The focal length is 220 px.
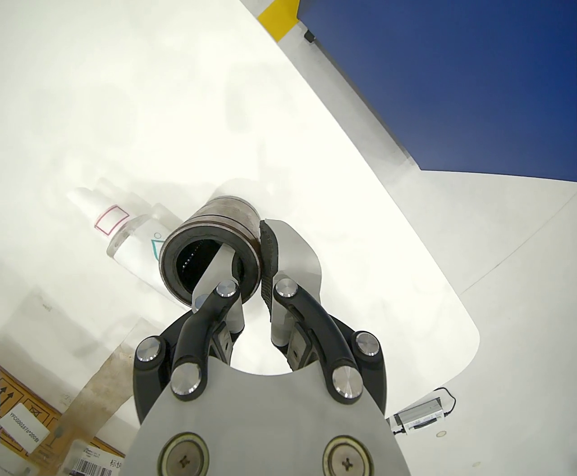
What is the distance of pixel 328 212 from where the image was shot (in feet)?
0.568

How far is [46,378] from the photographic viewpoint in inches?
8.65

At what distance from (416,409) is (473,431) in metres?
0.703

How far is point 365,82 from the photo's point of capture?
25.72 inches

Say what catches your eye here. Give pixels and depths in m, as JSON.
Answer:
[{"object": "metal sleeve", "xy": [212, 226], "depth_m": 0.105}]

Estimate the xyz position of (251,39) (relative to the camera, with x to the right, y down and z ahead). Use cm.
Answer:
(-1.5, -13.0, 13.9)

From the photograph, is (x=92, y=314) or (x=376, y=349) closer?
(x=376, y=349)

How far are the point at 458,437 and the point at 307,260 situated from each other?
2472 mm

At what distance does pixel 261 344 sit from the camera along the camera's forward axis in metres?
0.208

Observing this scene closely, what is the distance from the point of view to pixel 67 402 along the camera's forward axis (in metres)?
0.229

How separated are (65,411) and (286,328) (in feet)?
1.095

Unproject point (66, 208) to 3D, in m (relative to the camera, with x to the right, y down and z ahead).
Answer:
(-0.165, -0.020, 0.168)

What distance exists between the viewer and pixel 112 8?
130 millimetres

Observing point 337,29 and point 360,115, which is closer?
point 337,29

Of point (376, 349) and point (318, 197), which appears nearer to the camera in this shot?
point (376, 349)

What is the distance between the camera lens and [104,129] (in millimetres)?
153

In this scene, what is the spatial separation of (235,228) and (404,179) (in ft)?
3.202

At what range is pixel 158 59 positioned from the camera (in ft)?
0.462
